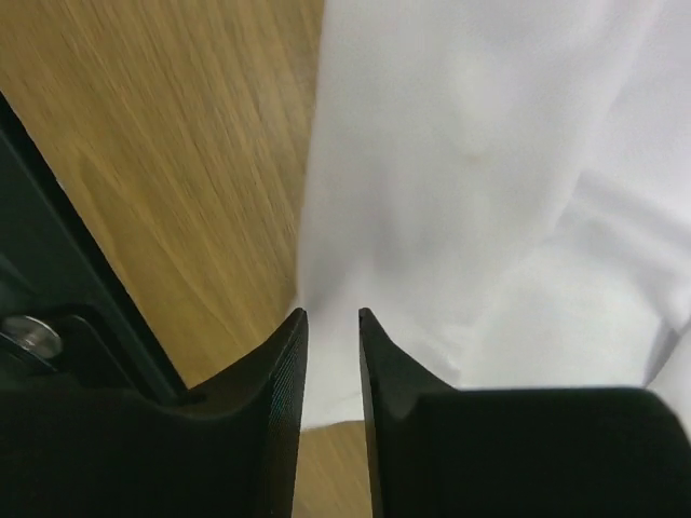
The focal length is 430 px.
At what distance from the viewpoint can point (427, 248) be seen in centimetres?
17.6

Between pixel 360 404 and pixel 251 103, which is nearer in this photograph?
pixel 251 103

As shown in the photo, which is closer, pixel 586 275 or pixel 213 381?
pixel 213 381

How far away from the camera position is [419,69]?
139 mm

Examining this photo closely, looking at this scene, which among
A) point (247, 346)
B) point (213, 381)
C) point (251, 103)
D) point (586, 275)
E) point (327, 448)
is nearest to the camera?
point (213, 381)

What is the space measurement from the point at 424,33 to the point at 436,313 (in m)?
0.115

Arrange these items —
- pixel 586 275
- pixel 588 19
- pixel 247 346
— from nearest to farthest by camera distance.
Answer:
pixel 588 19, pixel 586 275, pixel 247 346

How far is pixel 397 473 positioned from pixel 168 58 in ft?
0.490

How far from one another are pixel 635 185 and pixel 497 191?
49 millimetres

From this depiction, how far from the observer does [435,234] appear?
6.77 inches

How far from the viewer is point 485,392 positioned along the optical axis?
0.114ft

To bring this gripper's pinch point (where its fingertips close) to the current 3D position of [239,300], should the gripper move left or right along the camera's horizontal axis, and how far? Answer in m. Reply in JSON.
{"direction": "left", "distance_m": 0.046}

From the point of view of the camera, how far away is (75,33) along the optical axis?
14.4 cm

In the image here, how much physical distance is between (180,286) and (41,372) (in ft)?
0.351

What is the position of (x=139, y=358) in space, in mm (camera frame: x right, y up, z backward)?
(-115, -54, -232)

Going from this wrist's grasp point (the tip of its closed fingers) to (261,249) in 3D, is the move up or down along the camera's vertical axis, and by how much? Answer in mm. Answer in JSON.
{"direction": "up", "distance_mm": 25}

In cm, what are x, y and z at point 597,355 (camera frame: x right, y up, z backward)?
(11.7, -4.4, -19.8)

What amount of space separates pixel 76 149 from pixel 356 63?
11.7 cm

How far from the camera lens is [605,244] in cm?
16.7

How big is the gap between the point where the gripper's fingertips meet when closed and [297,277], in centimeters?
4.7

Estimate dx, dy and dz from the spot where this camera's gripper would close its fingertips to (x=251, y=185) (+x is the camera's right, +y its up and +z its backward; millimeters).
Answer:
(-33, 50, -19)

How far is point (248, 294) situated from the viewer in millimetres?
199

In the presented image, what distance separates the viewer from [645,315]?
0.183 m

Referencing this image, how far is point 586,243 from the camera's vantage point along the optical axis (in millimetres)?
167

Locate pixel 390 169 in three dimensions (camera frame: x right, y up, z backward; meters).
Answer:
(0.016, 0.034, -0.159)

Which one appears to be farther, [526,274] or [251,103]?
[526,274]

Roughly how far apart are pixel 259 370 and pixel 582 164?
13.2 centimetres
